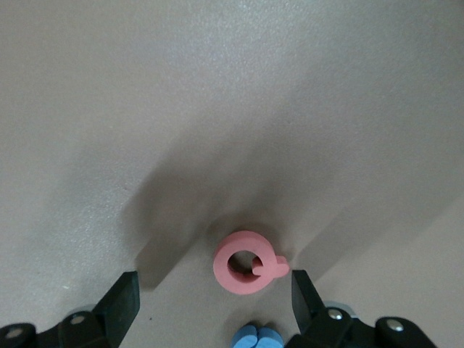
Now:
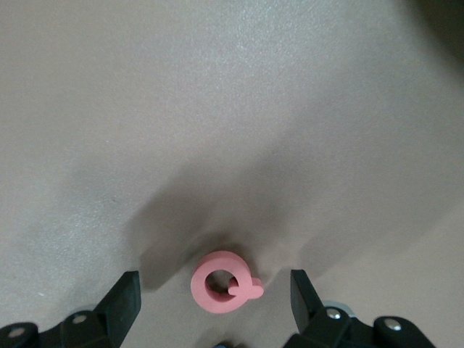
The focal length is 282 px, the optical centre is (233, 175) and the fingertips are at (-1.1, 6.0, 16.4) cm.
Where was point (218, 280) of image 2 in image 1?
[241, 261]
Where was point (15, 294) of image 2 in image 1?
[41, 289]
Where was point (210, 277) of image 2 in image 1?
[233, 258]
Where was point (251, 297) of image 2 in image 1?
[277, 276]
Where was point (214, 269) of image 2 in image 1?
[236, 250]
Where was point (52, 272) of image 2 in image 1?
[73, 266]
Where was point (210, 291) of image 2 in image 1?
[234, 273]
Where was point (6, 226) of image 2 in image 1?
[22, 224]
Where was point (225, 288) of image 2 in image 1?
[249, 268]
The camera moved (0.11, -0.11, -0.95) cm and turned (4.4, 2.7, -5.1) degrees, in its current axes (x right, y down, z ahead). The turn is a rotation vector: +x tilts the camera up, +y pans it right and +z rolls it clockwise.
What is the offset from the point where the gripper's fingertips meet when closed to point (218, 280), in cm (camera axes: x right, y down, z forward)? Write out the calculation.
In image 1: (241, 261)
Lens distortion: small
With the camera's turn undone = (241, 261) rotated by (-4.4, -2.7, 5.1) degrees = (219, 285)
Disparity in y = 285 - 280 = 5 px, too small to triangulate
Estimated depth ≈ 15.7 cm
Right of the camera = (x - centre x) · depth / focal length = (218 - 233) · 15.7 / 282 = -0.8 cm
Down from the camera = (y - centre y) · depth / focal length = (280 - 175) · 15.7 / 282 = 5.8 cm
Offset = (right, down, depth) - fingertips = (-0.8, 5.8, 15.7) - (-1.1, 6.0, 16.4) = (0.3, -0.2, -0.7) cm
Between the fingers? yes
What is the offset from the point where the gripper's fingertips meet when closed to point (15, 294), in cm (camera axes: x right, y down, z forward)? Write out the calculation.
In image 1: (41, 289)
Lens distortion: small
With the camera's turn undone = (41, 289) rotated by (-4.4, -2.7, 5.1) degrees = (3, 300)
Disparity in x = 3 - 15 = -12 px
Pixels from centre = 3 - 233 = -230 px
Depth = (focal length · move right - pixels from centre · move ahead) / disparity = (282 · 0.11 - (-230) · (-0.95)) / (-12) = (31.02 - 218.5) / (-12) = -187.48 / (-12) = 15.6 cm
Right of the camera ≈ -12.2 cm
Down from the camera ≈ 6.7 cm
Offset = (right, down, depth) - fingertips = (-12.2, 6.7, 15.6) - (-1.1, 6.0, 16.4) = (-11.1, 0.7, -0.8) cm
Between the fingers? no
